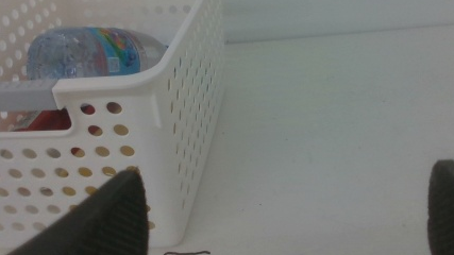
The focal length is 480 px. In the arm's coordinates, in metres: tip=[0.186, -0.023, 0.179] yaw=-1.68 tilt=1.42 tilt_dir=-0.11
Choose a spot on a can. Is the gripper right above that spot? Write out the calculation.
Can: at (43, 120)
Spot straight below the gripper: below the image
Gap right in the image ≈ -0.155 m
Gap up in the image ≈ 0.172 m
Image right, in the arm's axes = (cos(yaw), sin(yaw)) = (cos(-1.68), sin(-1.68)) = (-0.109, -0.994)
Image up, in the arm's axes = (-sin(yaw), cos(yaw)) = (0.994, -0.109)
Move = gap right * image right + gap up * image up = -0.155 * (-0.109, -0.994) + 0.172 * (0.994, -0.109) = (0.188, 0.135) m
Target = tip + move = (0.186, -0.023) + (0.188, 0.135) = (0.374, 0.112) m
Distance to move = sqrt(0.188^2 + 0.135^2) = 0.231 m
Lined up (within 0.02 m)? 0.231 >= 0.02, so no
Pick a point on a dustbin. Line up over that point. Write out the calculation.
Dustbin: at (186, 77)
Spot straight below the gripper: below the image
Gap right in the image ≈ -0.061 m
Gap up in the image ≈ 0.186 m
Image right, in the arm's axes = (cos(yaw), sin(yaw)) = (cos(-1.68), sin(-1.68)) = (-0.109, -0.994)
Image up, in the arm's axes = (-sin(yaw), cos(yaw)) = (0.994, -0.109)
Move = gap right * image right + gap up * image up = -0.061 * (-0.109, -0.994) + 0.186 * (0.994, -0.109) = (0.192, 0.040) m
Target = tip + move = (0.186, -0.023) + (0.192, 0.040) = (0.378, 0.017) m
Distance to move = sqrt(0.192^2 + 0.040^2) = 0.196 m
Lined up to begin with (within 0.02 m)? 0.196 >= 0.02, so no
